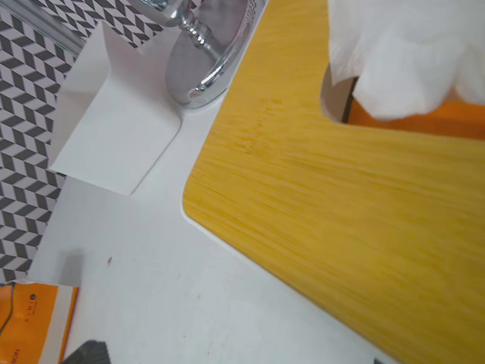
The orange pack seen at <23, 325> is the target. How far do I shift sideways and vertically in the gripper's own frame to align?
The gripper should go 9.1 inches to the left and 7.5 inches down.
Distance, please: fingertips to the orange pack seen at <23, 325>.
It measures 13.3 inches.
